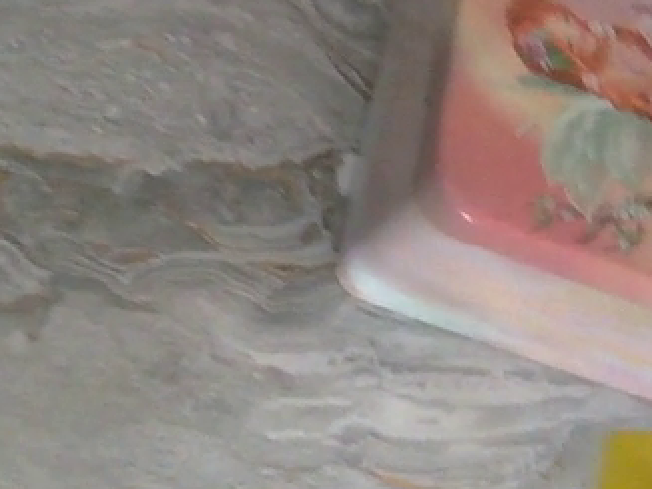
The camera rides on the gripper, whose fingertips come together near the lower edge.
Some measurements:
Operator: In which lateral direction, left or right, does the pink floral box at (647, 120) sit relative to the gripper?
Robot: Right.
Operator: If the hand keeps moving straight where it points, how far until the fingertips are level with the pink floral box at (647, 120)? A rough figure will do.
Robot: 16 cm in the pointing direction.
